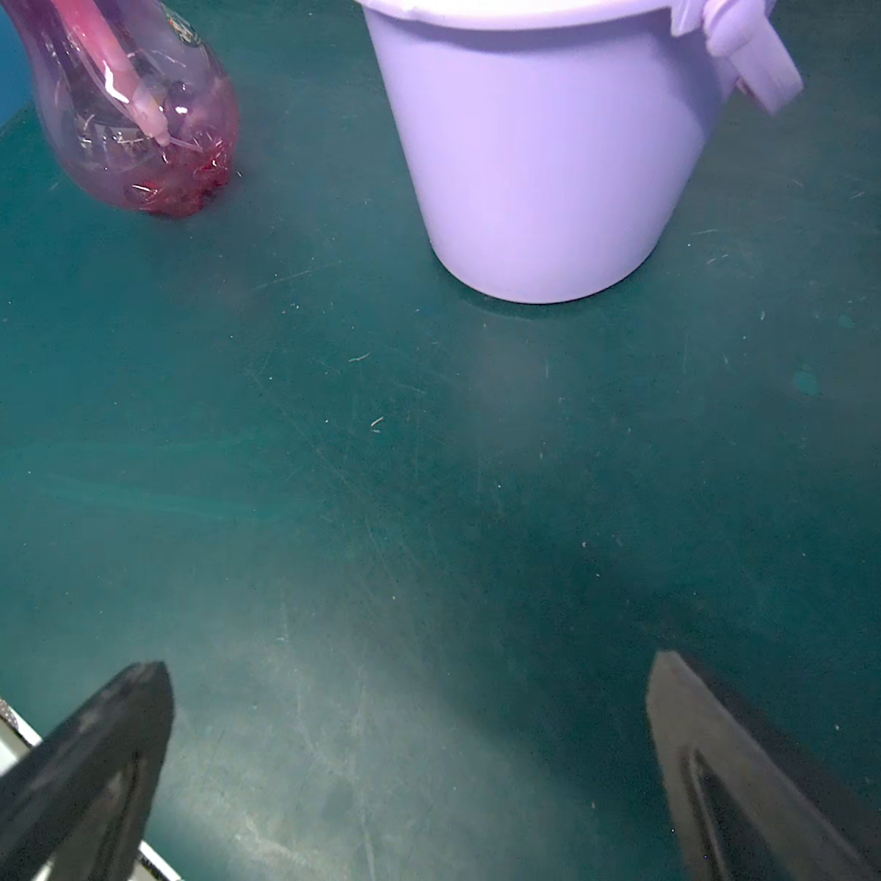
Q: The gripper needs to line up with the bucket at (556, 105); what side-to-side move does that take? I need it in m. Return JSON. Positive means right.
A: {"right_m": 0.06}
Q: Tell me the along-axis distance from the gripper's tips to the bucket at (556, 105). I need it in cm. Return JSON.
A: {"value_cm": 16}
